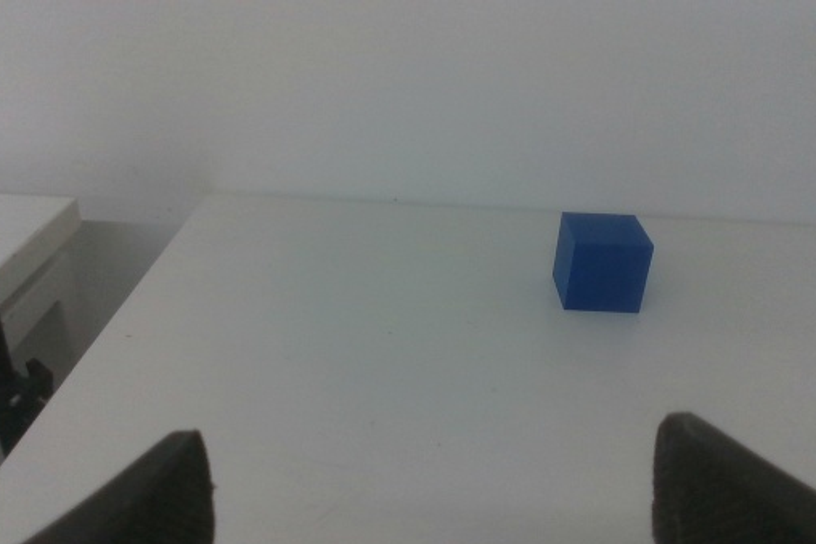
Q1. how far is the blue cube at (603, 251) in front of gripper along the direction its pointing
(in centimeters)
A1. Around 33.8 cm forward.

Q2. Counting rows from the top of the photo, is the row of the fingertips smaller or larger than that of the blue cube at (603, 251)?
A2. The row number is larger for the fingertips.

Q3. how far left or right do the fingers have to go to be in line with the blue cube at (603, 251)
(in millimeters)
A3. Something like 116 mm right.

